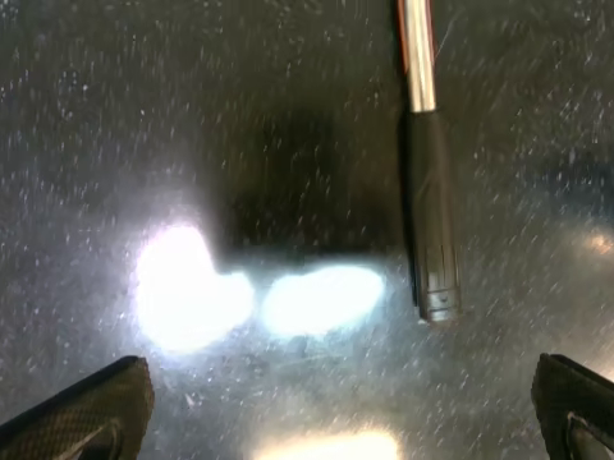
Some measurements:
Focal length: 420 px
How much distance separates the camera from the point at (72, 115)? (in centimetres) Estimated at 15.1 centimetres.
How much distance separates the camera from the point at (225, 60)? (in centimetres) Estimated at 14.8 centimetres.
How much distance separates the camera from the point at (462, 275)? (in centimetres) Estimated at 16.4 centimetres.
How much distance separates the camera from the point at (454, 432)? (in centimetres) Estimated at 17.8 centimetres.
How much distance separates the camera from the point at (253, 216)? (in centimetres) Estimated at 15.9 centimetres.
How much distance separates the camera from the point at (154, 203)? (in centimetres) Estimated at 15.8 centimetres.
